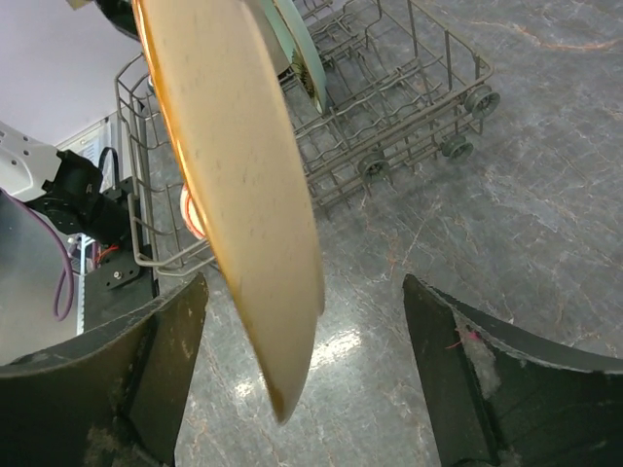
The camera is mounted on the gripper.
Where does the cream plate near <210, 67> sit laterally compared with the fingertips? 1.9cm left
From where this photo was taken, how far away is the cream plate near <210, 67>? 7.9cm
